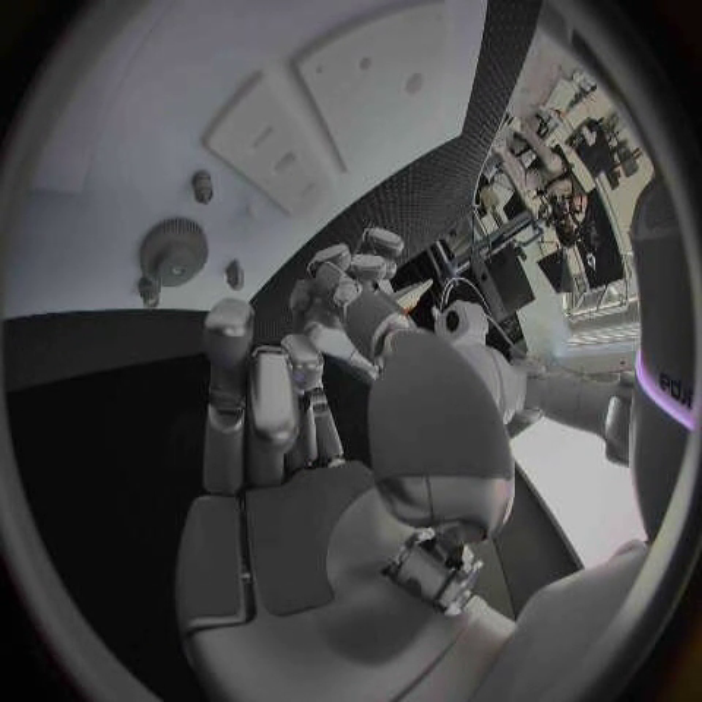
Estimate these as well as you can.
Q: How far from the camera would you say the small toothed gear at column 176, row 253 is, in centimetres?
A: 11.4 centimetres or so.
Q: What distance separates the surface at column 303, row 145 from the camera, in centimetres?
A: The depth is 11.7 centimetres.
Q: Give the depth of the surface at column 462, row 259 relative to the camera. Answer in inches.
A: It's 39.8 inches away.
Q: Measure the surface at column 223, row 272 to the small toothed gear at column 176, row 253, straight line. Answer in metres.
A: Estimated: 0.085 metres.
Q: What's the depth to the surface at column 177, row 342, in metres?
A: It's roughly 0.248 metres from the lens.
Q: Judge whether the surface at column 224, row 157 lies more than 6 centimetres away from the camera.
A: Yep
